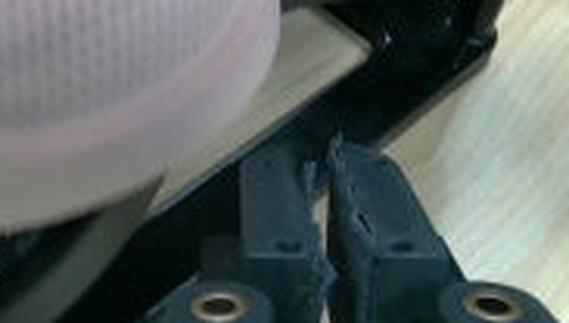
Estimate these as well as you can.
(1) Is the spot at pixel (x=200, y=234) nearer to the camera than the spot at pixel (x=545, y=156), or the other way round? Format: JSON
Solution: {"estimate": "spot at pixel (x=200, y=234)"}
(2) Check whether the distance from the camera to the spot at pixel (x=533, y=72) is below 60 centimeters. Format: JSON
Solution: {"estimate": true}
(3) Guess how far the spot at pixel (x=567, y=85) is from the lens. Answer in cm. Format: JSON
Solution: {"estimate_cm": 28.6}
